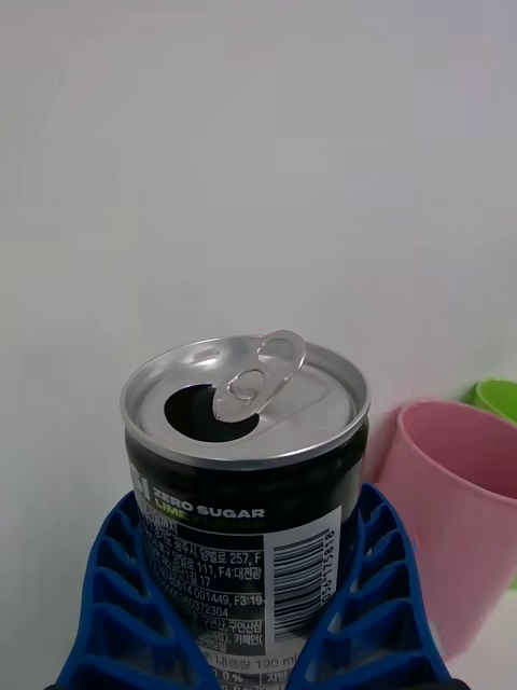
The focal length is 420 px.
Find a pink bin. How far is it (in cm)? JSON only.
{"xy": [452, 507], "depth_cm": 37.1}
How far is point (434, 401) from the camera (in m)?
0.483
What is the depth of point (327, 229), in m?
0.312
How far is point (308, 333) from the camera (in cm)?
34.4
